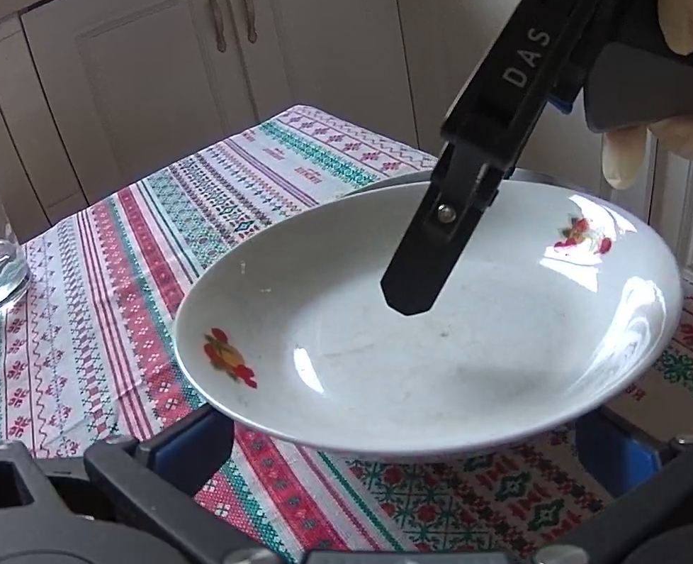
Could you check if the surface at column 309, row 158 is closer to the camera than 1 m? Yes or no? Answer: yes
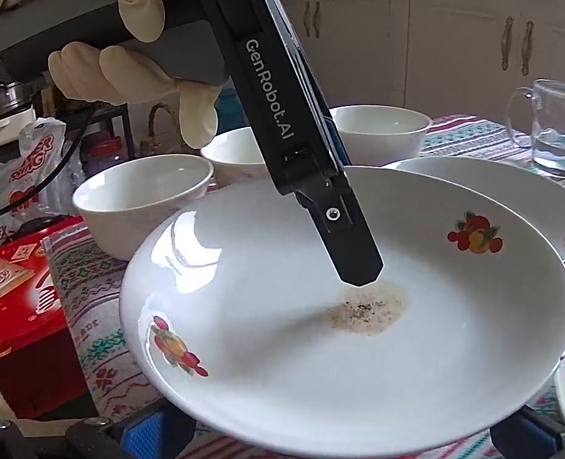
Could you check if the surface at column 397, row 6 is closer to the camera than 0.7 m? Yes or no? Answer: no
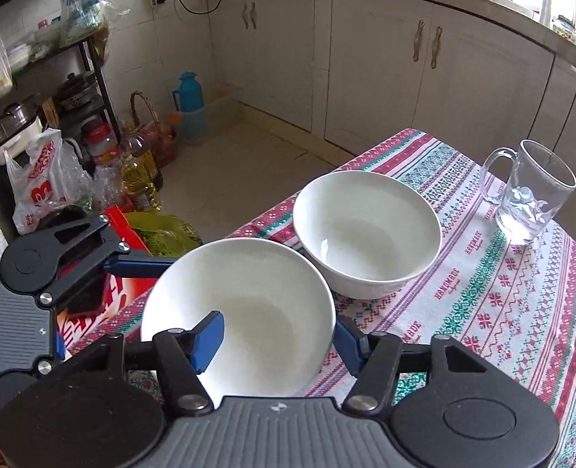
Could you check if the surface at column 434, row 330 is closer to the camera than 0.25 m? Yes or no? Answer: yes
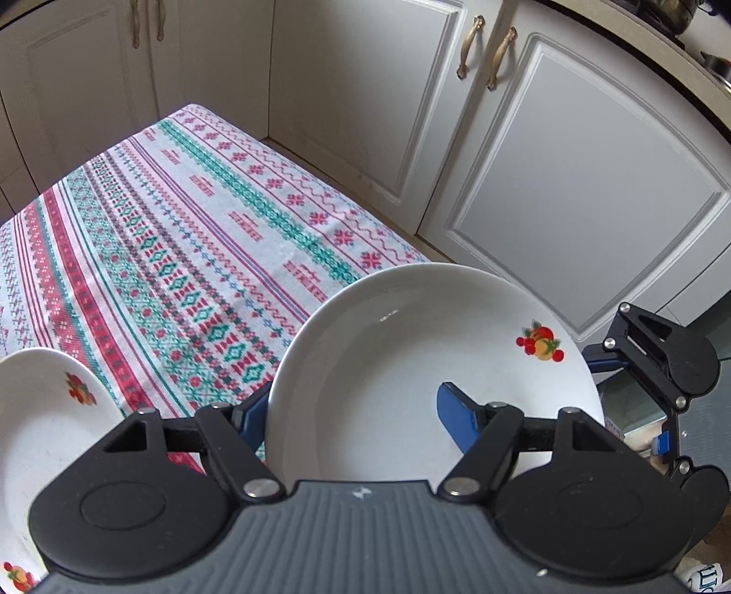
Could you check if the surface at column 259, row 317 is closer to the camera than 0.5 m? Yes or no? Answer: yes
